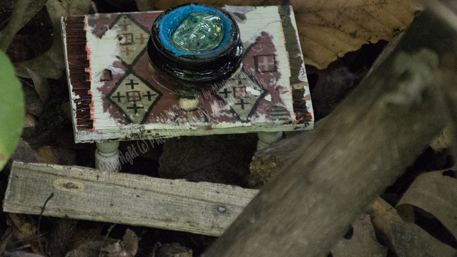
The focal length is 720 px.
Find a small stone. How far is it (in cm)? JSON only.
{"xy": [198, 33], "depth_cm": 28.3}
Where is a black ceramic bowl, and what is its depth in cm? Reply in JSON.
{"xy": [192, 63], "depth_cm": 27.4}
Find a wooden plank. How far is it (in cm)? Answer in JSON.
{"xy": [124, 198], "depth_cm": 29.3}
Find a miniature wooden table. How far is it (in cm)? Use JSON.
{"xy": [160, 110], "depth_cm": 29.2}
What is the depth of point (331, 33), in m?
0.332
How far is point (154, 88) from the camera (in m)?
0.296
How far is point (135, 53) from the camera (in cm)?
30.4
